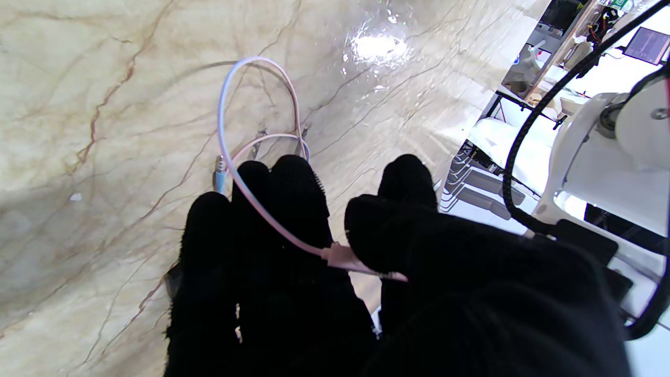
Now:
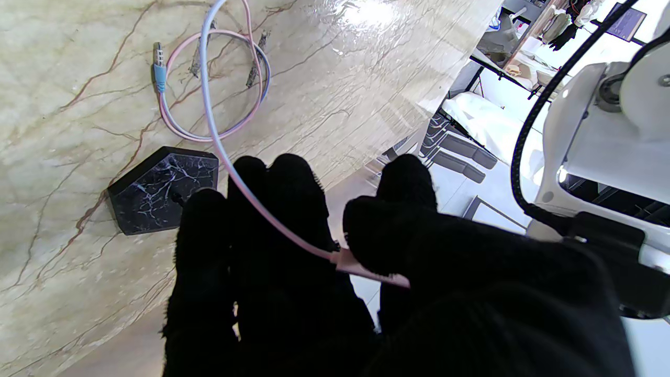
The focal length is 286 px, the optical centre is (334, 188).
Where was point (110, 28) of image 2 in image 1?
[184, 153]
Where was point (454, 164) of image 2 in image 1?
[480, 201]
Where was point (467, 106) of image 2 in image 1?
[490, 133]
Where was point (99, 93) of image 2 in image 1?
[170, 202]
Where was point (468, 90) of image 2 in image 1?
[489, 115]
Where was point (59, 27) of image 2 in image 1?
[147, 162]
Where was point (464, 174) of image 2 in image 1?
[491, 210]
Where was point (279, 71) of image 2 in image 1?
[316, 152]
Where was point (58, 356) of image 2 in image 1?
out of view
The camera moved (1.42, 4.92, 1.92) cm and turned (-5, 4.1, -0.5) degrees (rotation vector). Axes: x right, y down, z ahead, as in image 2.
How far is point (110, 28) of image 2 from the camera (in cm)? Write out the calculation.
Same point in image 1: (184, 153)
Lens distortion: small
Without the rotation = (184, 153) rotated by (5, -4.1, 0.5) degrees = (155, 124)
Shift in y = 124 - 28 = 96 px
Pixels from centre = 124 - 188 = -64 px
Depth = (focal length · move down - pixels from centre · move ahead) / shift = (286 · 4.92 - (-64) · 1.92) / 96 = (1407.12 - (-122.88)) / 96 = 1530 / 96 = 15.9 cm
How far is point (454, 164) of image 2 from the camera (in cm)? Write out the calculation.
Same point in image 1: (480, 201)
Lens distortion: small
Without the rotation = (480, 201) rotated by (5, -4.1, 0.5) degrees = (455, 177)
Shift in y = 177 - 164 = 13 px
Pixels from centre = 177 - 188 = -11 px
Depth = (focal length · move down - pixels from centre · move ahead) / shift = (286 · 4.92 - (-11) · 1.92) / 13 = (1407.12 - (-21.12)) / 13 = 1428.24 / 13 = 109.9 cm
